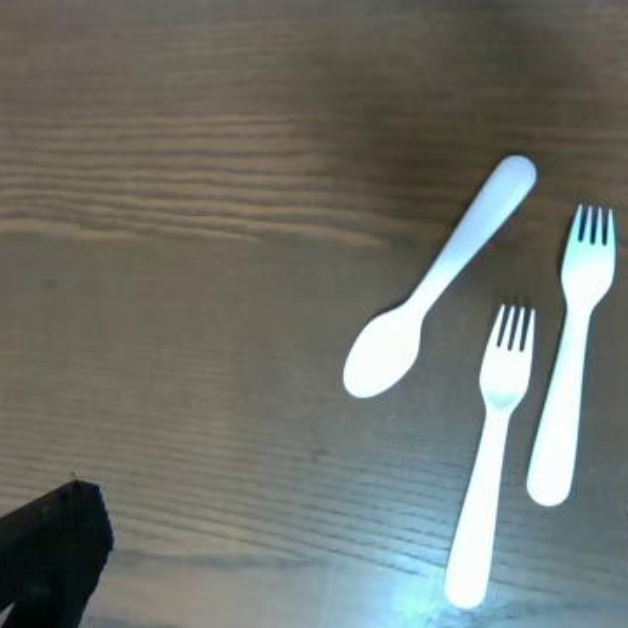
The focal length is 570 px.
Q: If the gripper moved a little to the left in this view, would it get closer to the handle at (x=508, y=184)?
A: No
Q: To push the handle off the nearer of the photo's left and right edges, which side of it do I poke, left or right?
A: Left
